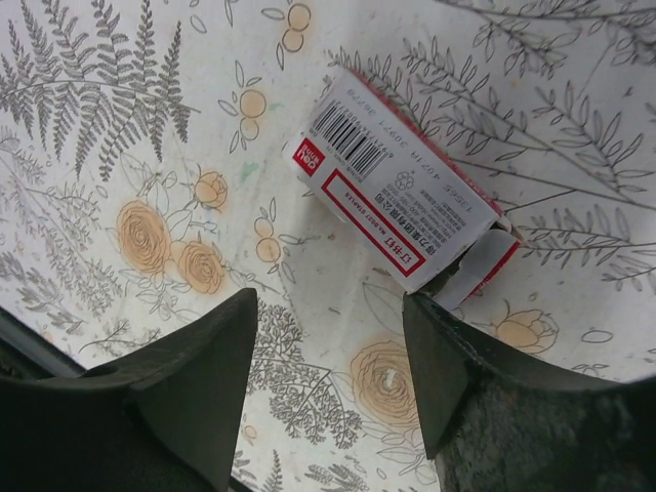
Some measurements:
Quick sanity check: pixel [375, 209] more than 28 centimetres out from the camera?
No.
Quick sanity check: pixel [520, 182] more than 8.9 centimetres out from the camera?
Yes.
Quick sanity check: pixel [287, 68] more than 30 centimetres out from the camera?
No.
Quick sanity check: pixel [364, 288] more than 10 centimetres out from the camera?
Yes.
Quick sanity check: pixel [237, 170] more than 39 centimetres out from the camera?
No.
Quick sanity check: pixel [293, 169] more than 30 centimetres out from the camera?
No.
